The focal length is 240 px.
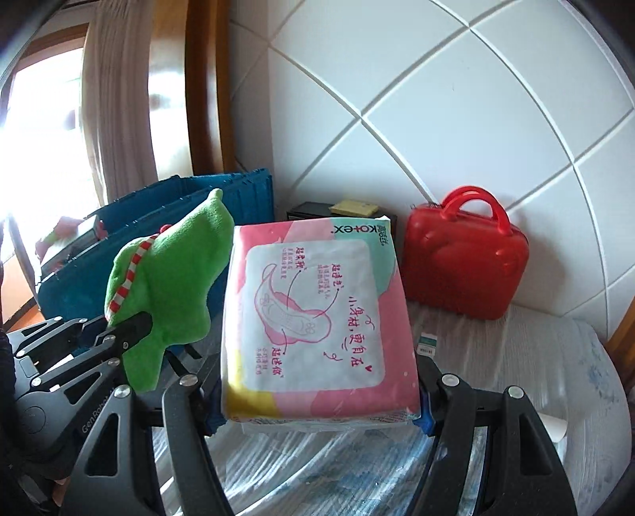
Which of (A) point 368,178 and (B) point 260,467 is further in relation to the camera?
(A) point 368,178

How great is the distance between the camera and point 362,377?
7.2 cm

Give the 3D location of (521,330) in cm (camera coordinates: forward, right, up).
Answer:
(43.9, 51.7, -15.6)

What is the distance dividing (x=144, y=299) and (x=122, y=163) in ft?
4.98

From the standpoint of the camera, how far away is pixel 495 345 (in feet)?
1.37

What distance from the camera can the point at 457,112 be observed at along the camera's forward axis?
16.24 inches

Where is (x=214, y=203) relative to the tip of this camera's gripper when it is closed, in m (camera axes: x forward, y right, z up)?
(0.027, -0.073, 0.082)

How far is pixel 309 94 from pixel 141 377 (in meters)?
0.72

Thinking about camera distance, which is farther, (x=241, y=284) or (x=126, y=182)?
(x=126, y=182)

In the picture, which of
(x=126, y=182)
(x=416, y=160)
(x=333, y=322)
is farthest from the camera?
(x=126, y=182)

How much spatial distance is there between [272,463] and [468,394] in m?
0.34

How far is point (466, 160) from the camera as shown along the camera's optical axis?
0.46 meters

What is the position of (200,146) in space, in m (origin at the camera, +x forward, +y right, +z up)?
(0.690, -0.399, 0.416)

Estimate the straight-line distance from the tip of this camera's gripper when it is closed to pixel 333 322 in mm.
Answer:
52

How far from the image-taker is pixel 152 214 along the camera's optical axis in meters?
0.31

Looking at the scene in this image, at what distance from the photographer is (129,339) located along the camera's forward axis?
0.11 meters

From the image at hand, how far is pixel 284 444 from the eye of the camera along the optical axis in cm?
29.7

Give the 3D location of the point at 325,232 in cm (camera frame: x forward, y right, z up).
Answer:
(9.7, 0.3, 1.4)

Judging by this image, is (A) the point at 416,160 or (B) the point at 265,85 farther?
(B) the point at 265,85

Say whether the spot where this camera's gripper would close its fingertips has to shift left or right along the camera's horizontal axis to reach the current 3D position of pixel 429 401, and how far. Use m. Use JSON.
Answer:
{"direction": "right", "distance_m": 0.036}

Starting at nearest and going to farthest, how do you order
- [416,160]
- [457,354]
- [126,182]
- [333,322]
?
[333,322], [457,354], [416,160], [126,182]

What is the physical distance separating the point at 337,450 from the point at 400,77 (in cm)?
76.6

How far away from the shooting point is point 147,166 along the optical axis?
113.8 cm

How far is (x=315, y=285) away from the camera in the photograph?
0.282ft

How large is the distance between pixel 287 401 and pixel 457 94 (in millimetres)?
644

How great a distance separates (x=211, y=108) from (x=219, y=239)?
2.328 feet

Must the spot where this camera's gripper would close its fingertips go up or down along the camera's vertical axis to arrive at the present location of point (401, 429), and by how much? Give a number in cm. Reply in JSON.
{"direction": "down", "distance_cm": 21.8}
